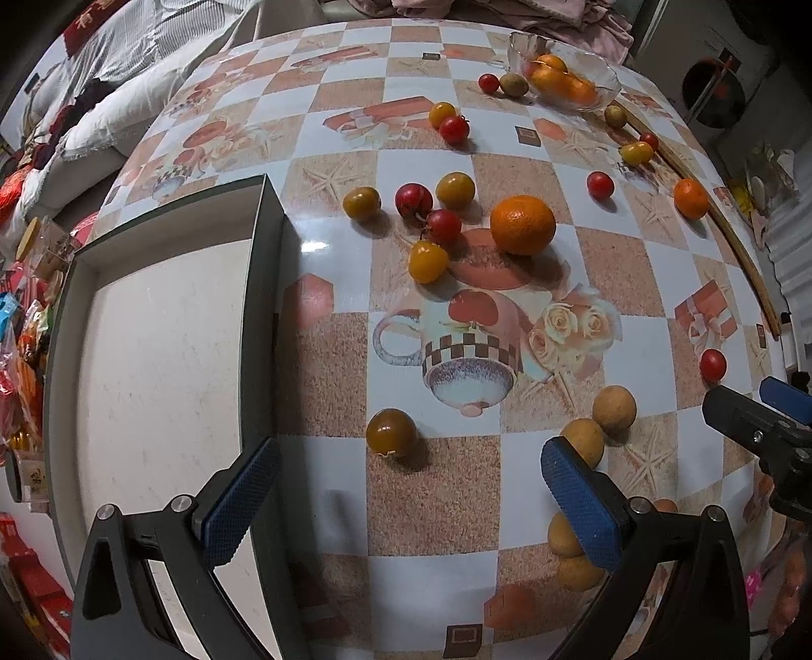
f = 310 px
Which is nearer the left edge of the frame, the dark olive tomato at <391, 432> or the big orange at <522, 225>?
the dark olive tomato
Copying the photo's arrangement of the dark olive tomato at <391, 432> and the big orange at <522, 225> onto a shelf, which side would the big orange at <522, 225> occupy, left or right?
right
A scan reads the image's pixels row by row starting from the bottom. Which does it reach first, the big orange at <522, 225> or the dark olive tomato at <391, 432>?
the dark olive tomato
